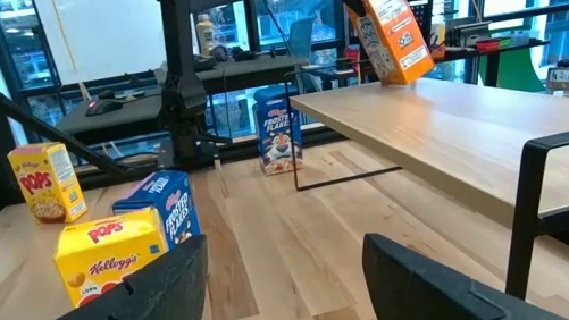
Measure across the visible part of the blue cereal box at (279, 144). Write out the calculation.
Physical size ≈ 12.7 cm
Endpoints: (274, 100), (283, 171)
Apparent size = √((283 − 274)² + (171 − 100)²) = 72 px
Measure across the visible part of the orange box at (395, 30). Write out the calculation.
Physical size ≈ 6.9 cm
Endpoints: (364, 46), (416, 21)
Apparent size = √((416 − 364)² + (46 − 21)²) = 58 px
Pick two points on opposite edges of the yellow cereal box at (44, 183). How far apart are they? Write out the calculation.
Physical size ≈ 8.4 cm
Endpoints: (23, 192), (74, 172)
Apparent size = √((74 − 23)² + (192 − 172)²) = 55 px
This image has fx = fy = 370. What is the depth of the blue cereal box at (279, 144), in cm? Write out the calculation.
Depth = focal length × physical size ÷ apparent size = 370 × 12.7 ÷ 72 = 65.3 cm
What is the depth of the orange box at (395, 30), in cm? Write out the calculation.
Depth = focal length × physical size ÷ apparent size = 370 × 6.9 ÷ 58 = 44.0 cm
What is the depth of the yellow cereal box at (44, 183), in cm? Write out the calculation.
Depth = focal length × physical size ÷ apparent size = 370 × 8.4 ÷ 55 = 56.5 cm
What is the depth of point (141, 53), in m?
3.228
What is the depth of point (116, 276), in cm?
26.4
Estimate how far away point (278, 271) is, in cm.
39.7
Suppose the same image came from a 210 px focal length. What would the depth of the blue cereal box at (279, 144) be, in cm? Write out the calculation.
Depth = focal length × physical size ÷ apparent size = 210 × 12.7 ÷ 72 = 37.0 cm
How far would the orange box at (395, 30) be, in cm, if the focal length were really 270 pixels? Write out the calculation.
Depth = focal length × physical size ÷ apparent size = 270 × 6.9 ÷ 58 = 32.1 cm
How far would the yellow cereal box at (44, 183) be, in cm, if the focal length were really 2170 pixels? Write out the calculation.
Depth = focal length × physical size ÷ apparent size = 2170 × 8.4 ÷ 55 = 331.4 cm
